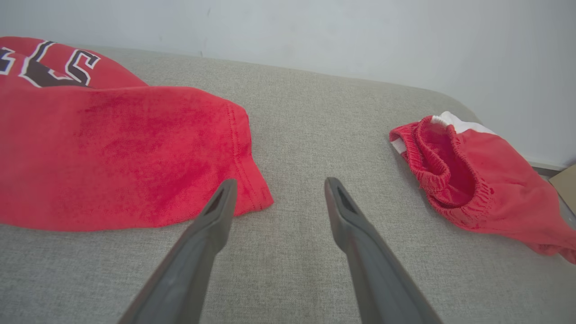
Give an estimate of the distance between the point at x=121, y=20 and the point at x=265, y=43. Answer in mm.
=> approx. 314 mm
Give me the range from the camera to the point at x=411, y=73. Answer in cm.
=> approx. 54.6 cm
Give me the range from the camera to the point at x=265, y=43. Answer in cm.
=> approx. 49.6 cm
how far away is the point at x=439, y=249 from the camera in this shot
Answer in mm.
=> approx. 181 mm
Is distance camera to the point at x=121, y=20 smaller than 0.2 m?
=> no
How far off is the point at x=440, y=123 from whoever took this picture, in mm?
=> approx. 211 mm
